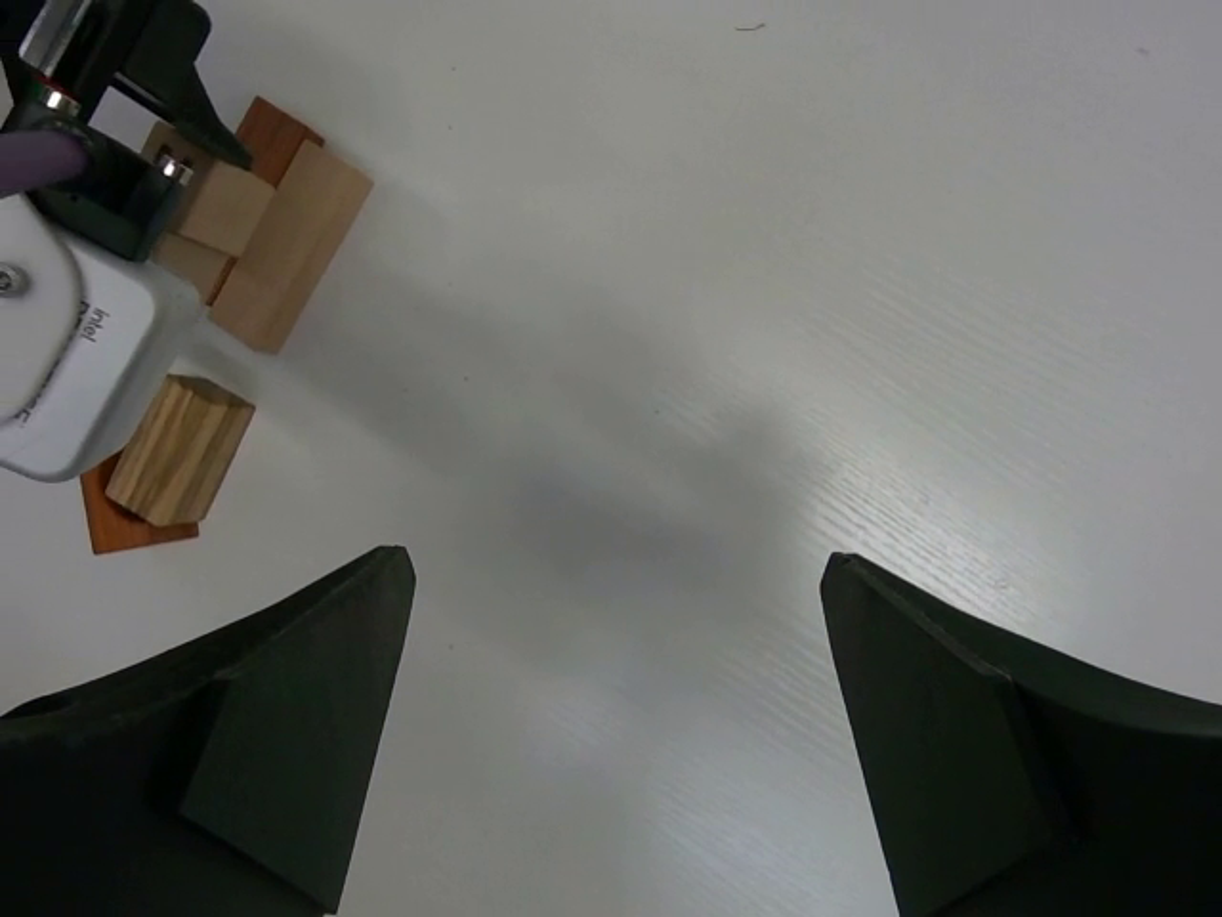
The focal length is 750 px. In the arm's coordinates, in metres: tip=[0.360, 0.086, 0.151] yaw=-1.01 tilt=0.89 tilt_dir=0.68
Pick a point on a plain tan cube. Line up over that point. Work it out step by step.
Plain tan cube: at (226, 199)
Spot straight below the gripper: (674, 528)
Gap right in the image ≈ -0.152 m
Gap up in the image ≈ 0.121 m
Image right, in the arm's axes = (cos(yaw), sin(yaw)) = (cos(-1.01), sin(-1.01)) = (0.532, -0.847)
Image up, in the arm's axes = (-sin(yaw), cos(yaw)) = (0.847, 0.532)
Move = gap right · image right + gap up · image up = -0.152 · (0.532, -0.847) + 0.121 · (0.847, 0.532) = (0.022, 0.193) m
Goal = tip + move = (0.360, 0.086) + (0.022, 0.193) = (0.382, 0.279) m
Length of the move = √(0.022² + 0.193²) = 0.194 m
Lined up to begin with (within 0.02 m)? 0.194 ≥ 0.02, so no
